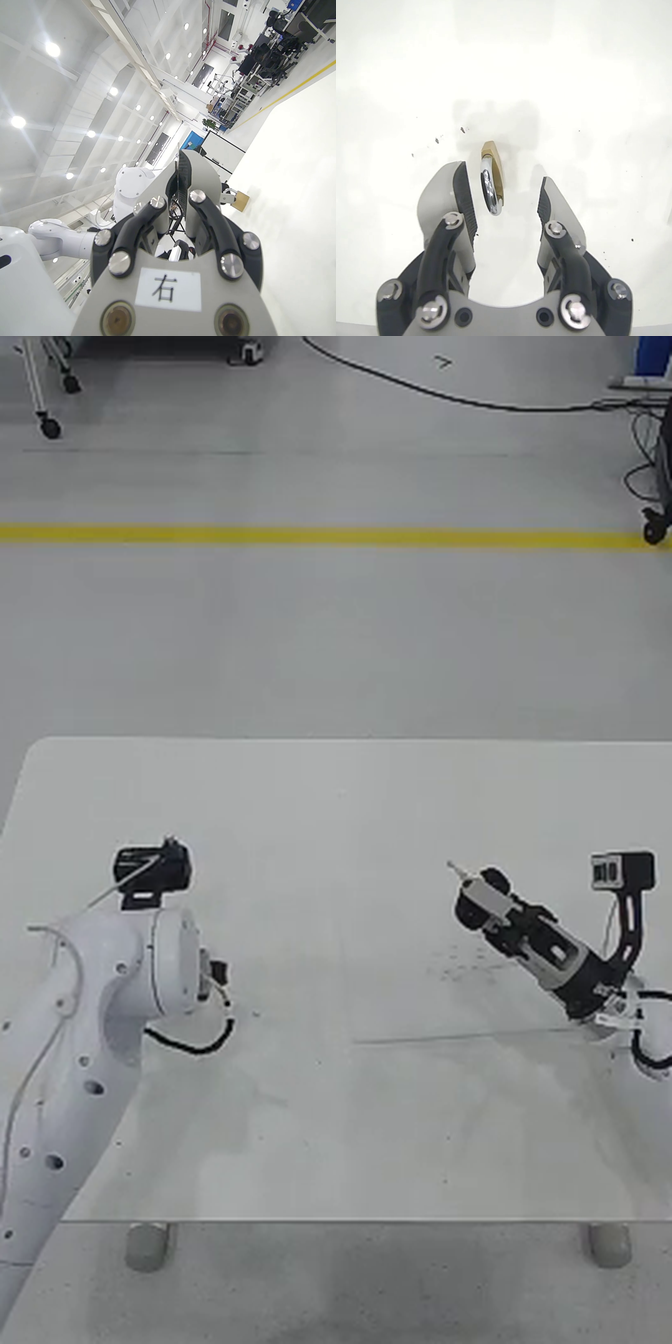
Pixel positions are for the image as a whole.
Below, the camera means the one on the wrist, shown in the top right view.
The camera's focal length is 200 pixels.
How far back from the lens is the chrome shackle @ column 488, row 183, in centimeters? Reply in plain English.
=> The chrome shackle @ column 488, row 183 has a depth from the camera of 11.8 cm.
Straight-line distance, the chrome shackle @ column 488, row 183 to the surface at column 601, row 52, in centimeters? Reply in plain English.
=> The 3D distance between the chrome shackle @ column 488, row 183 and the surface at column 601, row 52 comes to 13.1 cm.
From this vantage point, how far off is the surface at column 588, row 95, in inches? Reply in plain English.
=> Measured from the camera, the surface at column 588, row 95 is 6.1 in away.
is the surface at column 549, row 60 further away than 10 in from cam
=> no
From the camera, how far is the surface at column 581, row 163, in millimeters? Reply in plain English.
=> The surface at column 581, row 163 appears at a camera distance of 173 mm.
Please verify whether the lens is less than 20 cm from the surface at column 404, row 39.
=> yes
